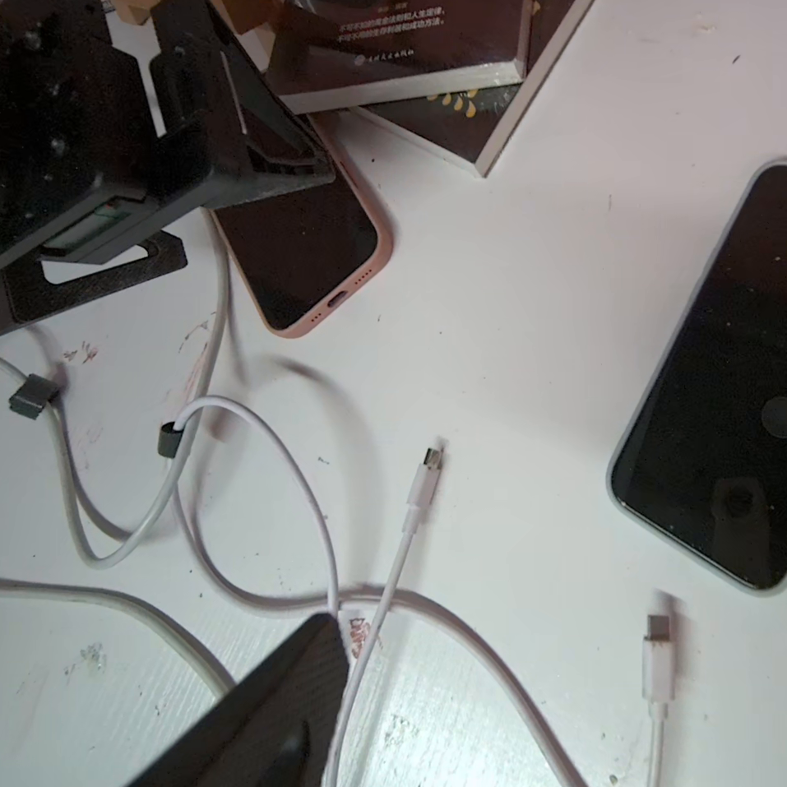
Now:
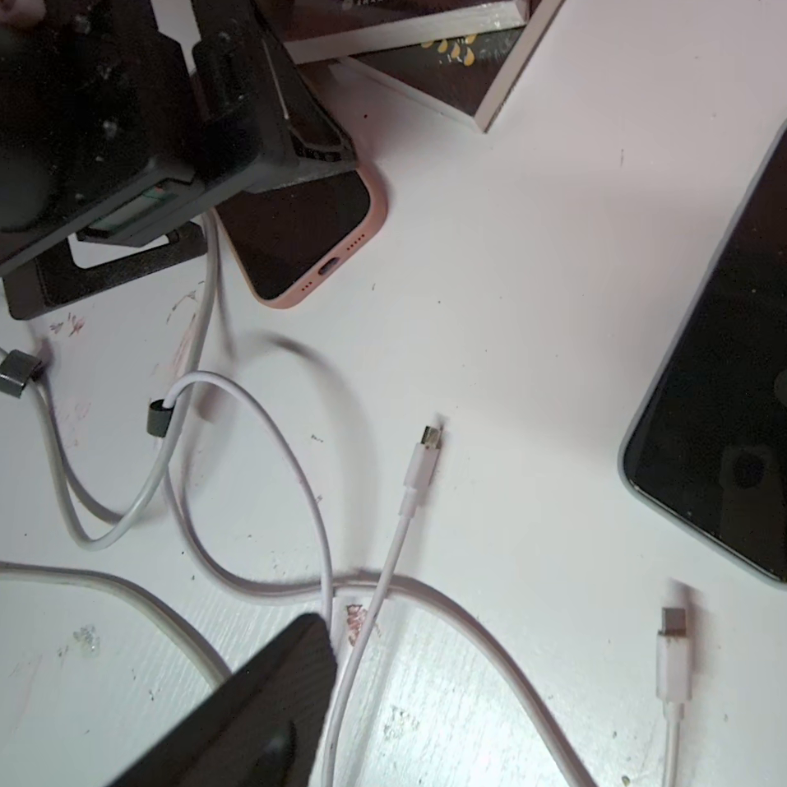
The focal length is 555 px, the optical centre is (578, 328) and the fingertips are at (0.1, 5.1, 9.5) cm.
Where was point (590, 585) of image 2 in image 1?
[581, 596]
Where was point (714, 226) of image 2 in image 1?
[693, 263]
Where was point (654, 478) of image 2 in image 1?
[641, 494]
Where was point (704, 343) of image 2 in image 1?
[685, 368]
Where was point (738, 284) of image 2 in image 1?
[715, 316]
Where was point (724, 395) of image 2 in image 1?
[704, 418]
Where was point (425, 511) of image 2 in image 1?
[426, 528]
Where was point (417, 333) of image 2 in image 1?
[420, 361]
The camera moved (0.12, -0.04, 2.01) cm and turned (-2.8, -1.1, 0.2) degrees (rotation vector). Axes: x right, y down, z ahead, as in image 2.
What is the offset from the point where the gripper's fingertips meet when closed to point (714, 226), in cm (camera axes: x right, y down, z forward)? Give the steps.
In image 1: (693, 263)
Lens distortion: small, but non-square pixels can throw off triangulation
Estimated depth ≈ 21.9 cm
Right of the camera ≈ 5.4 cm
Down from the camera ≈ -3.7 cm
From the fingertips = (right, down, depth) − fingertips = (5.4, -3.7, 21.9) − (0.1, 5.1, 9.5) = (5.3, -8.8, 12.4) cm
Between the fingers? no
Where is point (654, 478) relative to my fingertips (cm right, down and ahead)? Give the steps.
In image 1: (641, 494)
Lens distortion: small, but non-square pixels can throw off triangulation
Estimated depth ≈ 19.5 cm
Right of the camera ≈ 2.7 cm
Down from the camera ≈ 4.9 cm
From the fingertips = (right, down, depth) − fingertips = (2.7, 4.9, 19.5) − (0.1, 5.1, 9.5) = (2.6, -0.2, 10.0) cm
Between the fingers? no
